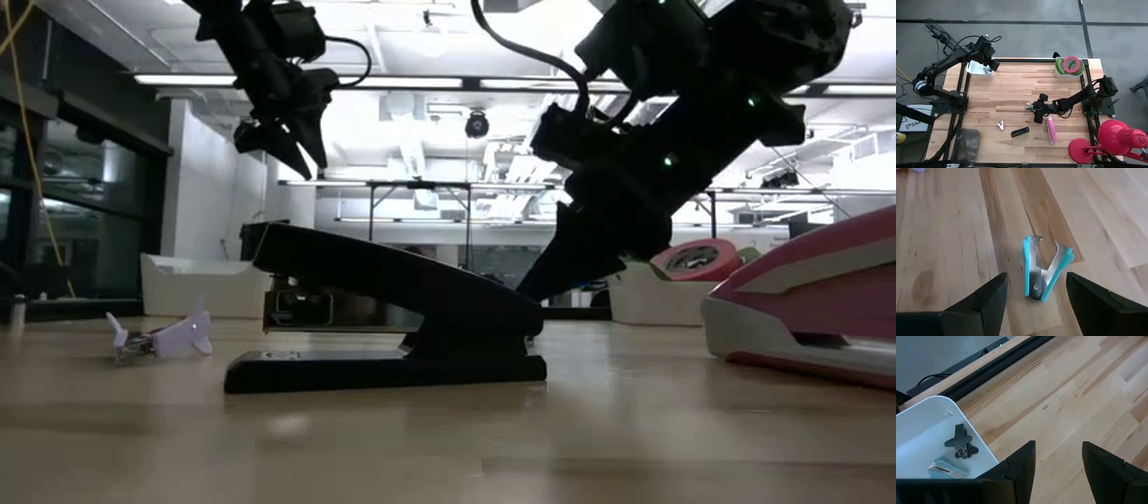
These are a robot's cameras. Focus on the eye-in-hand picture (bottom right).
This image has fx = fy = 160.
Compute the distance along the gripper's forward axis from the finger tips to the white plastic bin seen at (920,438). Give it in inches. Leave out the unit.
5.2
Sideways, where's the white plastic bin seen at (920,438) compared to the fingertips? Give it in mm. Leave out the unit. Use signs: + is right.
-218
